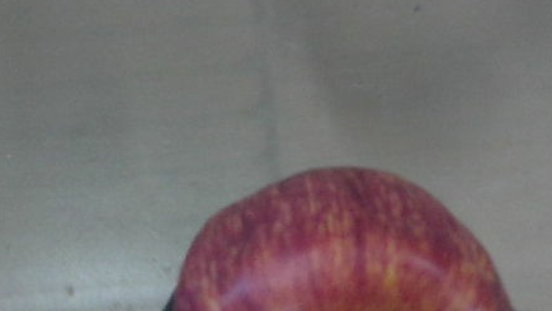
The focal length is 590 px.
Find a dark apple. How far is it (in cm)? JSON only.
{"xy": [339, 269], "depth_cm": 10.7}
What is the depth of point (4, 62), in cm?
23.2
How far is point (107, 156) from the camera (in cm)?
23.2
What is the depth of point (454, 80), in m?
0.230
